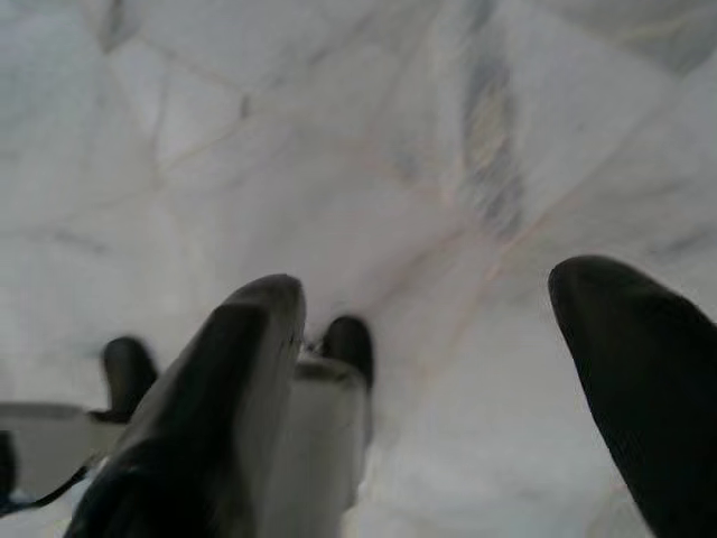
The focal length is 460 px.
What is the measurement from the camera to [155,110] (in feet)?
2.187

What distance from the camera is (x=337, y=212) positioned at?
64.6 cm

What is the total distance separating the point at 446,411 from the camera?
64.0 centimetres

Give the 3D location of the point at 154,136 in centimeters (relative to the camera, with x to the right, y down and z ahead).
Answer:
(-29.8, -18.8, 66.7)

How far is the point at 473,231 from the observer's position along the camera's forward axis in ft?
2.082

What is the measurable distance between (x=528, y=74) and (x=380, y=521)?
26.46 inches

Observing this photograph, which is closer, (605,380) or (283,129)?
(605,380)

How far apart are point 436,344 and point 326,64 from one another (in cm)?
42.9

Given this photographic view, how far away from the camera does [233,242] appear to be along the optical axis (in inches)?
25.93

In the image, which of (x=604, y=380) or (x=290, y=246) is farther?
(x=290, y=246)

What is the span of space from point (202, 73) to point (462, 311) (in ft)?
1.670

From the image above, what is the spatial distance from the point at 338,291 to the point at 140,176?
0.340 meters

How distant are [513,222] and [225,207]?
0.412m

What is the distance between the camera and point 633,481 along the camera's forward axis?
0.073 metres

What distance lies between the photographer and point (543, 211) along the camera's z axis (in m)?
0.630

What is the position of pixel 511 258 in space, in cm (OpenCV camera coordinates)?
(21.7, -0.8, 63.2)

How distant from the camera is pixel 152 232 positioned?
2.190ft

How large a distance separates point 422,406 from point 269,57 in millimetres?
547

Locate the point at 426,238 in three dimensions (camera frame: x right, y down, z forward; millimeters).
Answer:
(98, -36, 638)

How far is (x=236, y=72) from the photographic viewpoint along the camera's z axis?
0.657m

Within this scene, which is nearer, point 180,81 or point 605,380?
point 605,380
